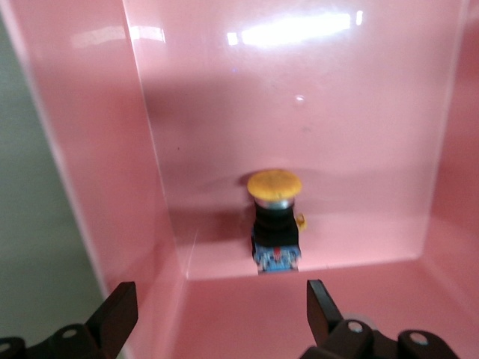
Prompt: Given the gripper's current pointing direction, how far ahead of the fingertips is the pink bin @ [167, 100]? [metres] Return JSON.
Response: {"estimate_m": 0.050}

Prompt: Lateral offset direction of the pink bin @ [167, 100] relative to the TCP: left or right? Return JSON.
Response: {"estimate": "left"}

